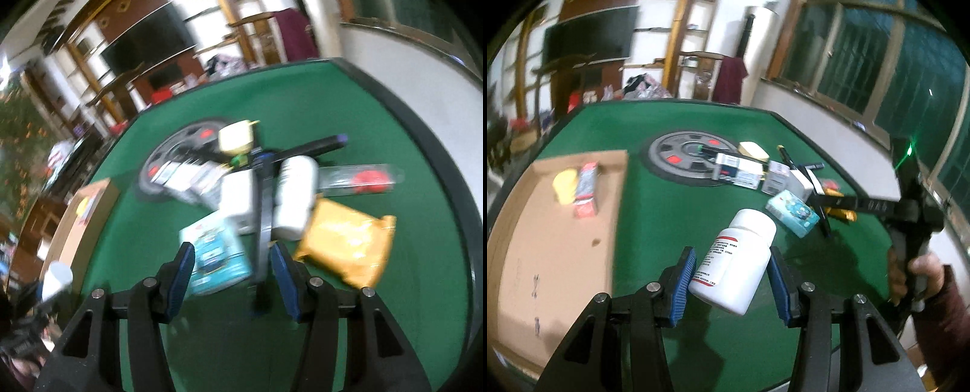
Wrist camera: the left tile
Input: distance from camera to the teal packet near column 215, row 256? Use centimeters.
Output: 15 cm
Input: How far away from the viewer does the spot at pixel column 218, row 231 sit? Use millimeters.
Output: 167 mm
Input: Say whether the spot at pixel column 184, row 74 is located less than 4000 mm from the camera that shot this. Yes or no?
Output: yes
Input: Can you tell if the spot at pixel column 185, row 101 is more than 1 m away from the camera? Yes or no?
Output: no
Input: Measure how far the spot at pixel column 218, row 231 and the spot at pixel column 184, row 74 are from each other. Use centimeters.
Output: 231 cm
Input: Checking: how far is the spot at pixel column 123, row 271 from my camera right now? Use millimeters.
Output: 217 mm
